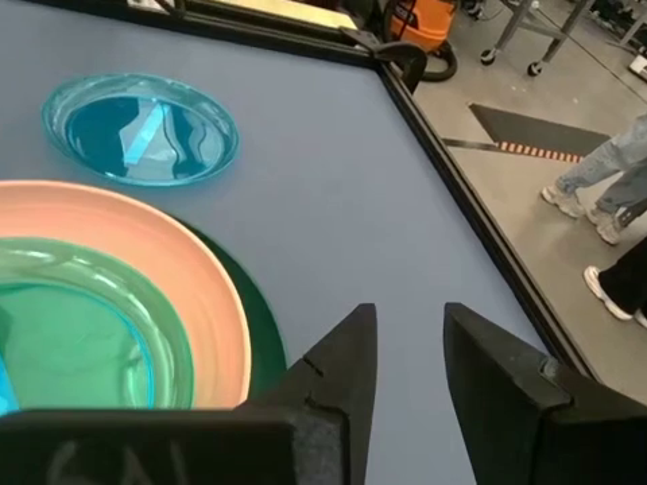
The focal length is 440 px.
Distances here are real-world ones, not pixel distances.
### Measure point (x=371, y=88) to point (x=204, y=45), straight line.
My estimate is 22.2 centimetres.

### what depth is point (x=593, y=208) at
Looks like 226.7 centimetres.

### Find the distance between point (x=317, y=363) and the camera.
The camera is 7.3 centimetres from point (x=317, y=363).

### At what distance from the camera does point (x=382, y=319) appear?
Close to 34.7 centimetres.

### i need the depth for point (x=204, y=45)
Depth: 54.2 centimetres.

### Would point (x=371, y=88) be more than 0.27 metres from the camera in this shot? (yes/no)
Yes.

